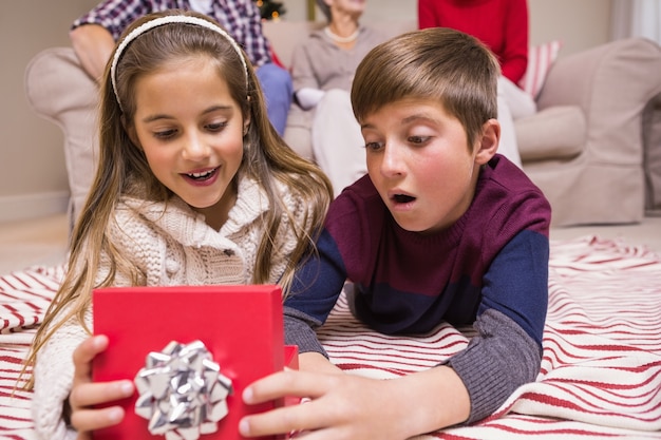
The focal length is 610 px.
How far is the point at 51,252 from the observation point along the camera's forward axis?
211 cm

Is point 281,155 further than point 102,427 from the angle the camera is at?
Yes

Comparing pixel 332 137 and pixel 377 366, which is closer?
pixel 377 366

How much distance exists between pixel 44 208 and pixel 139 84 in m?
3.05

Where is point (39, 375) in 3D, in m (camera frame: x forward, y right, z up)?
(0.71, -0.34, -0.18)

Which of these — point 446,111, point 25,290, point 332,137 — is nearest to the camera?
point 446,111

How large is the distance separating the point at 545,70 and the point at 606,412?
2.25m

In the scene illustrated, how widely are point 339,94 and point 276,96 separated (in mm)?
215

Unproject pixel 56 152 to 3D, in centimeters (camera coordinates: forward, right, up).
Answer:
(375, -168, 41)

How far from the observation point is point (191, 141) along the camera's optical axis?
0.88 m

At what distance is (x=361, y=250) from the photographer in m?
0.93

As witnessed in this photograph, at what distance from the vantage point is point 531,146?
7.41 feet

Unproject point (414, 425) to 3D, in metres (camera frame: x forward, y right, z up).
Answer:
(0.61, 0.08, -0.21)

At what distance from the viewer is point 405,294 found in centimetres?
95

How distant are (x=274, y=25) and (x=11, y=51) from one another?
1.49 meters

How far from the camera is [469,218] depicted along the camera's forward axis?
894 millimetres

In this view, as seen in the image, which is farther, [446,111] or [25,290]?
[25,290]

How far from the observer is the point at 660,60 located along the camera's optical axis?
233cm

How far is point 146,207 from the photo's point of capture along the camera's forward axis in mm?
966

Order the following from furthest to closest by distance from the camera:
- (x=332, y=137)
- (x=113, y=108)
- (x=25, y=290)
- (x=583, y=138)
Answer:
(x=583, y=138) → (x=332, y=137) → (x=25, y=290) → (x=113, y=108)

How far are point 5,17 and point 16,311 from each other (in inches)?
104

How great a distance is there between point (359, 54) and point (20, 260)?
151cm

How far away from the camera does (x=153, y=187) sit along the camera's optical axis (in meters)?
1.01
